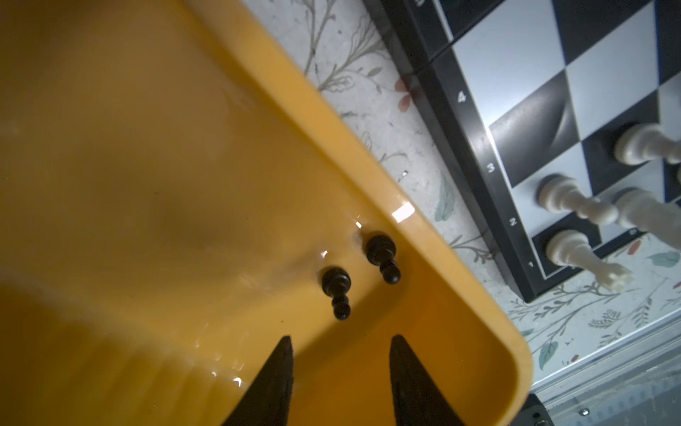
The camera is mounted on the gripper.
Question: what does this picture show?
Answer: it shows two black pawns in a yellow-orange tray next to a chessboard with white pieces, seen from above a gripper.

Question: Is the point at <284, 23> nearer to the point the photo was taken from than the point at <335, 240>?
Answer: Yes

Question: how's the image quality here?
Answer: it's a bit soft and dim, with some shiny reflections on the plastic.

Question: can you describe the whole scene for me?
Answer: a yellow-orange plastic tray holds two black chess pawns, with the dark tips of a gripper reaching in from the bottom edge. to the right is part of a black and white chessboard with several white pieces standing on it. both rest on a pale surface printed with leaves and branches.

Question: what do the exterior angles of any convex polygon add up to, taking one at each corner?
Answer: they always add up to 360 degrees.

